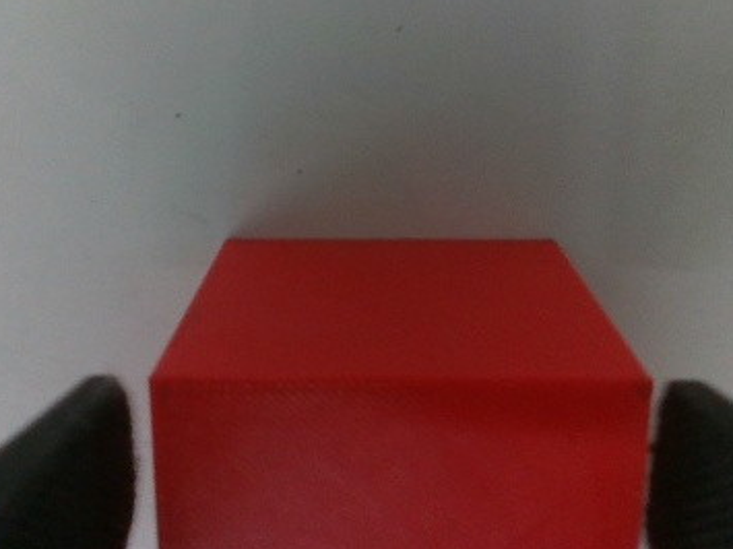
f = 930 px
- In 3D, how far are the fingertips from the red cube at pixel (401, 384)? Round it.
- 3 centimetres.
